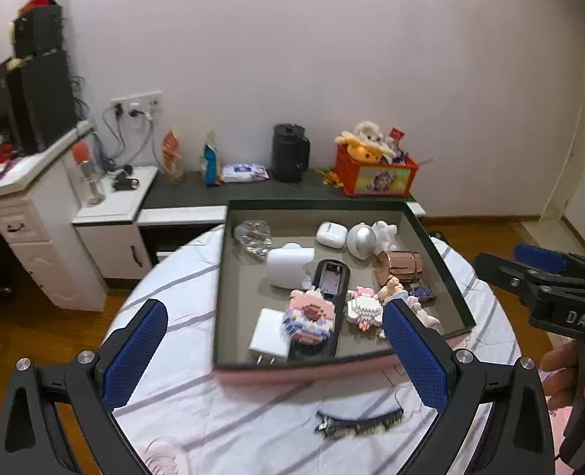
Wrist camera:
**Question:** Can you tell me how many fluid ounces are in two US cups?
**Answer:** Two US cups hold 16 US fluid ounces.

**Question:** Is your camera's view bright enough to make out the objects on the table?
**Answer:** Yes, the scene is brightly lit and the objects on the table are easy to make out.

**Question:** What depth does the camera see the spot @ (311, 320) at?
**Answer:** About 248 millimetres.

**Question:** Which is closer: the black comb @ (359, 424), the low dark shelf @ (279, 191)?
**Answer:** The black comb is closest.

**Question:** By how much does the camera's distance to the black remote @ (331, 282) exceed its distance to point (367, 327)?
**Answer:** The black remote @ (331, 282) is 54 millimetres farther back.

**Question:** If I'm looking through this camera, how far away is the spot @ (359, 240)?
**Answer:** Estimated at 344 millimetres.

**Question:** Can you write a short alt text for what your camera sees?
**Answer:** A gripper reaches toward an open bin of assorted small items on a white patterned surface, with a counter behind it.

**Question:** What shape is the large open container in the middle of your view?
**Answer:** Roughly rectangular

